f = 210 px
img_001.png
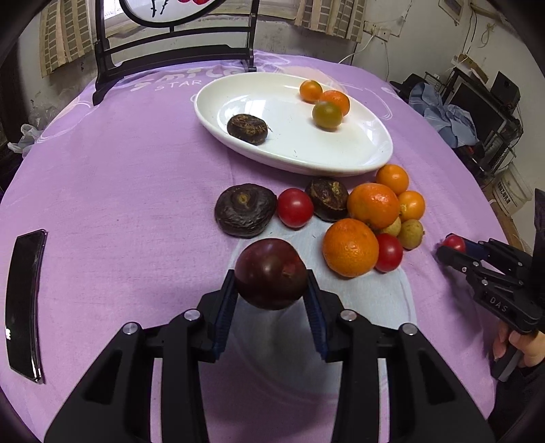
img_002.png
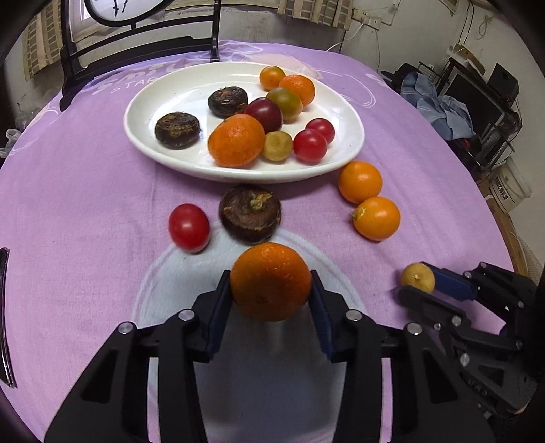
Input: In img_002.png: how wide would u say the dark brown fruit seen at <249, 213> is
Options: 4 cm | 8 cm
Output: 4 cm
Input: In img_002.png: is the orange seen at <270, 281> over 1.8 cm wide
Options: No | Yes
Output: Yes
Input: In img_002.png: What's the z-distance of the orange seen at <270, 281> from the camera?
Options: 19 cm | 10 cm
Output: 10 cm
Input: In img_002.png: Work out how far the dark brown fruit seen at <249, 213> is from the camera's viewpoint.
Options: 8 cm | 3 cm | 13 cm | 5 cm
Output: 13 cm
